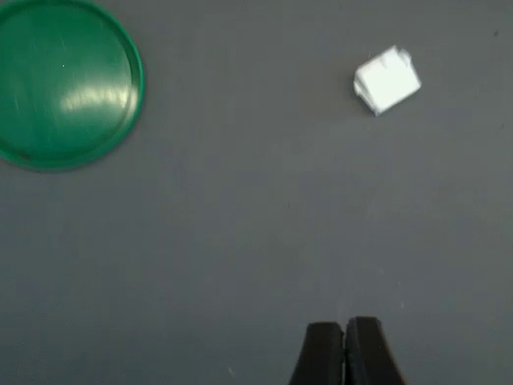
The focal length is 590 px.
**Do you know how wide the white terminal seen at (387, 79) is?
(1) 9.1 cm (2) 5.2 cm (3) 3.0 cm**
3

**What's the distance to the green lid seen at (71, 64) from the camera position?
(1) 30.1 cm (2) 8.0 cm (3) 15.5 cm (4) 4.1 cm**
1

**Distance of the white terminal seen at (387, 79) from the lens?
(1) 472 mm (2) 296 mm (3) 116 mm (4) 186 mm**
2

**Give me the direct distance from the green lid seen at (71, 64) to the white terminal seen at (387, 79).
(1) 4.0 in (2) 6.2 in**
2

